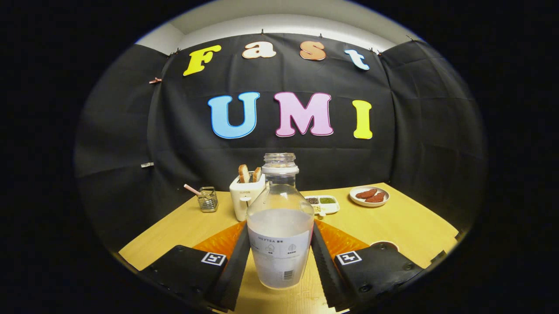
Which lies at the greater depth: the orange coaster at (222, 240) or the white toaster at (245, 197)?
The white toaster
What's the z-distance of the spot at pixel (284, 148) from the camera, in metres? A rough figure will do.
0.81 m
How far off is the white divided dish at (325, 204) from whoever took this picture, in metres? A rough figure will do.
0.57 m
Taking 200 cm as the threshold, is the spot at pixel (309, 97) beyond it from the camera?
No
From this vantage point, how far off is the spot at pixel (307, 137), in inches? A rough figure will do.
32 in
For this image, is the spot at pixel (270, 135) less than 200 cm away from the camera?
Yes
